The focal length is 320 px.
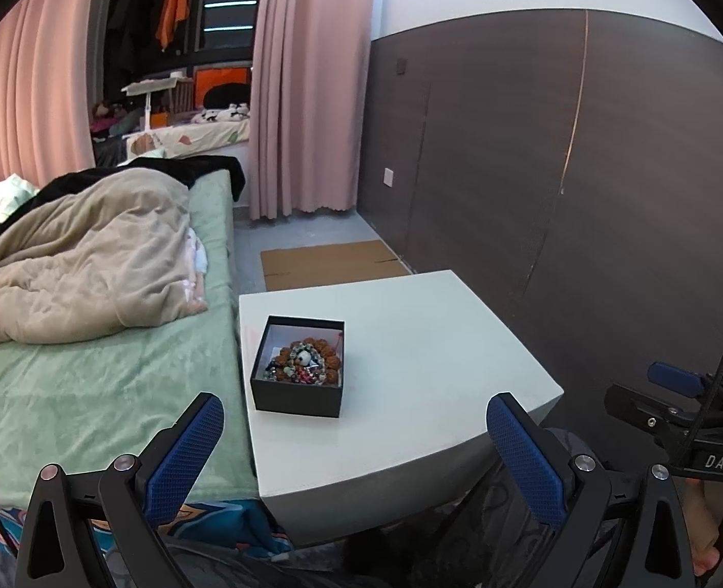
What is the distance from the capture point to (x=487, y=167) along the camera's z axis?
93.5 centimetres

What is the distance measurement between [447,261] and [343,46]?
132.9cm

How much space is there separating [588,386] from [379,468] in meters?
0.68

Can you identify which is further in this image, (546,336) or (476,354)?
(546,336)

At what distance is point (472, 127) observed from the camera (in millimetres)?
950

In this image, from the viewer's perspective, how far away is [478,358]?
0.46 meters

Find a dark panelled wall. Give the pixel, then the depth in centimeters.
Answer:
[581, 177], 61.0 centimeters

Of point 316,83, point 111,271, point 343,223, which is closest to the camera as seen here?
point 111,271

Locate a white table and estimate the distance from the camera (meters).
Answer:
[428, 357], 0.456 meters

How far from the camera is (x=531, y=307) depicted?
84.9 cm

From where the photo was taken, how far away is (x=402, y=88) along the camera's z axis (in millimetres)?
1306

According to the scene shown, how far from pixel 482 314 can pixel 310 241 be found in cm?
130.7

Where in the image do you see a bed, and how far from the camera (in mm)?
(95, 372), 338 mm

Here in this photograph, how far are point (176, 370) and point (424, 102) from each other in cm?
134.5

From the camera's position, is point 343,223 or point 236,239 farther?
point 343,223

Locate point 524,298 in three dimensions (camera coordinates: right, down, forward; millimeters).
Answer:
(496, 12, 871)

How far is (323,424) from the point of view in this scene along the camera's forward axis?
1.139ft

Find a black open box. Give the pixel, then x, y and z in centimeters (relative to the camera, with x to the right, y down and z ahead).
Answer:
(297,394), at (-7.0, 11.0, 33.0)

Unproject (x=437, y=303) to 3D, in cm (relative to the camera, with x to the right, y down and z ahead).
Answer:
(14.0, 1.7, 56.8)

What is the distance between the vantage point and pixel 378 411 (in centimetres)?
37.0

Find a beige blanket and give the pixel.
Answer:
[80, 265]

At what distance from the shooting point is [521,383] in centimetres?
41.2
